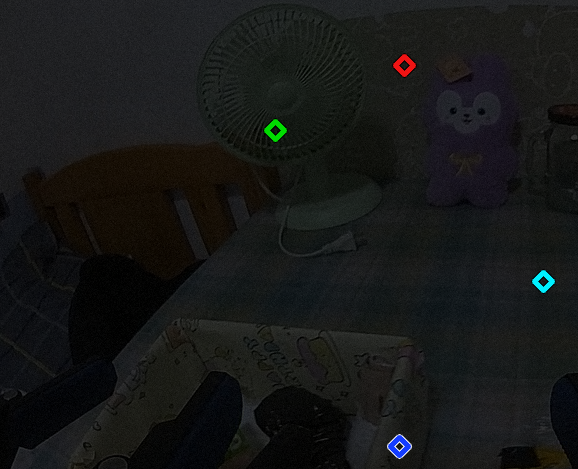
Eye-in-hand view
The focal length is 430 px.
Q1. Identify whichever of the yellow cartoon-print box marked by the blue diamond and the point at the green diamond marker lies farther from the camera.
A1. the point at the green diamond marker

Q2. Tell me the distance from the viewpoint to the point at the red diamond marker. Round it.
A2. 62 centimetres

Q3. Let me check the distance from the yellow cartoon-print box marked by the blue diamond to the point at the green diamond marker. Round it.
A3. 41 centimetres

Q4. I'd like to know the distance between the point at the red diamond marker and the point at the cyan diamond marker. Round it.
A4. 40 centimetres

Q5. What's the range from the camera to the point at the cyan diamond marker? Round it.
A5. 40 centimetres

